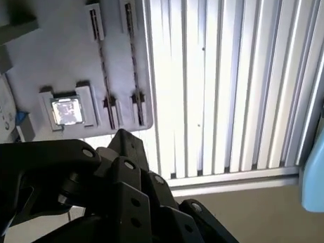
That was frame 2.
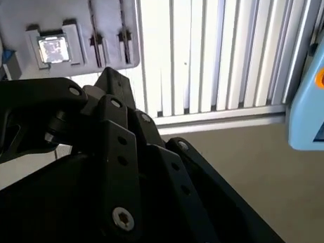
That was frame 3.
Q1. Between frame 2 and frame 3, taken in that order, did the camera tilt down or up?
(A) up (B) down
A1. B

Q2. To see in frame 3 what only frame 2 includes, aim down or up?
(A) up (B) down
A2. A

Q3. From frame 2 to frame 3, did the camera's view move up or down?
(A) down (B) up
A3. A

